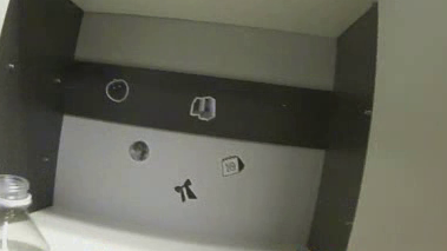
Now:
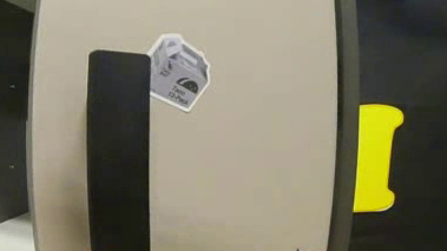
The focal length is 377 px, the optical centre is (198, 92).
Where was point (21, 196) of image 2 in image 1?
[49, 189]
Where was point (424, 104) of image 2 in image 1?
hidden
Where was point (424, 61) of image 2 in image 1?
hidden
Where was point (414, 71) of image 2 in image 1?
hidden
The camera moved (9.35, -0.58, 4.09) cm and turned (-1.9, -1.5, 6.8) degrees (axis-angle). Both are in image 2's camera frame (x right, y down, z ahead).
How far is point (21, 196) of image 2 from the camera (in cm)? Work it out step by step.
In image 1: (49, 189)
Lens distortion: too large to triangulate
Depth ≈ 64.4 cm
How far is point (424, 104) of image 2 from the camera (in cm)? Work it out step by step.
In image 1: hidden, so can't triangulate
Depth ≈ 87.4 cm
